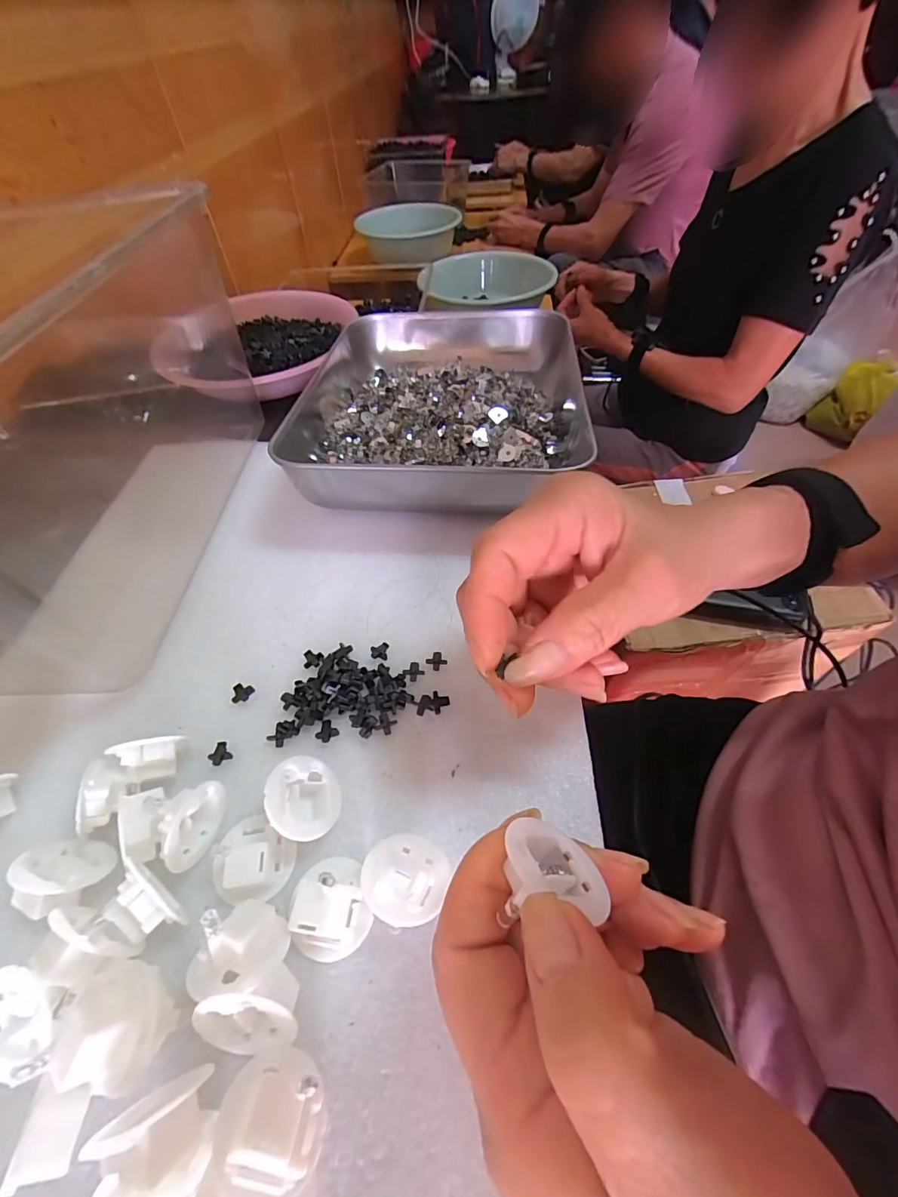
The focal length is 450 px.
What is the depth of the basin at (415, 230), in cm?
137.4
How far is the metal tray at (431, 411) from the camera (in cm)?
34.8
